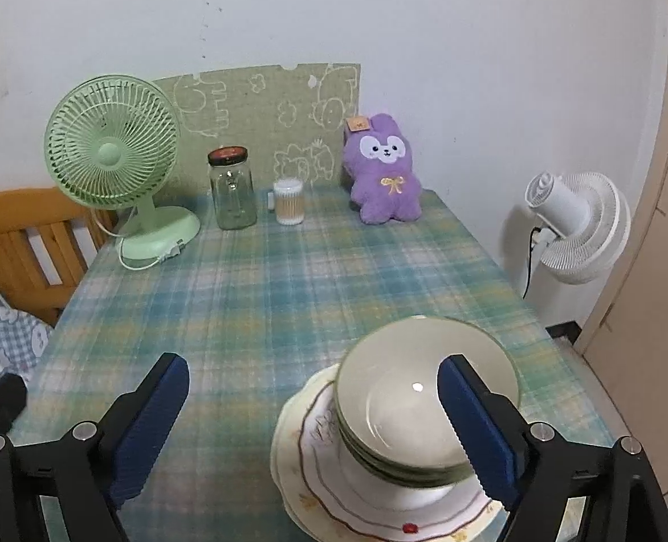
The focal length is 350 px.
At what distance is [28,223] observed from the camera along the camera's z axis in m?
0.612

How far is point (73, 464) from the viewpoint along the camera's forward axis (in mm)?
53

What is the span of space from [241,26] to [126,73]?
24.4cm

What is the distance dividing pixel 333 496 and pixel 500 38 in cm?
85.6

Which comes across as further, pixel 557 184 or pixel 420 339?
pixel 557 184

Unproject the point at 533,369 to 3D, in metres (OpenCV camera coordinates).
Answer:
(0.247, 0.122, 0.371)

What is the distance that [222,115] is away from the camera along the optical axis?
2.032ft

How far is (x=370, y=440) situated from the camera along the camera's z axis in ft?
0.632

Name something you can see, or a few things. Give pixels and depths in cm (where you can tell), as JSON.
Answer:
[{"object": "plaid-covered table", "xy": [286, 295], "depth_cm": 48.4}, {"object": "cotton-swab cup", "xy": [289, 202], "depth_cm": 61.1}, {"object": "green desk fan", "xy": [115, 158], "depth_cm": 40.0}, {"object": "white fan", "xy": [577, 226], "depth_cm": 67.0}, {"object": "purple plush", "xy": [386, 175], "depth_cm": 61.5}, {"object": "glass jar", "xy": [232, 192]}]

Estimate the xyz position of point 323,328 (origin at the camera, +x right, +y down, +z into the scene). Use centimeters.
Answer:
(-1.3, 7.2, 43.4)

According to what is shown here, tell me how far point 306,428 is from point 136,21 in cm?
72.3

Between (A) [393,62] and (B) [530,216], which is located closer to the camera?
(A) [393,62]

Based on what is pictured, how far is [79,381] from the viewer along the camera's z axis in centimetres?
33.7

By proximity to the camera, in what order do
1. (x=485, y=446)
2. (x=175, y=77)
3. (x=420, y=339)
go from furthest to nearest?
(x=175, y=77)
(x=420, y=339)
(x=485, y=446)

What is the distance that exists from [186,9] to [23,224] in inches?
25.04

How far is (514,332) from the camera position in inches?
16.66

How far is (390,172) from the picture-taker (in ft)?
2.018

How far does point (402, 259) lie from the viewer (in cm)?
55.2
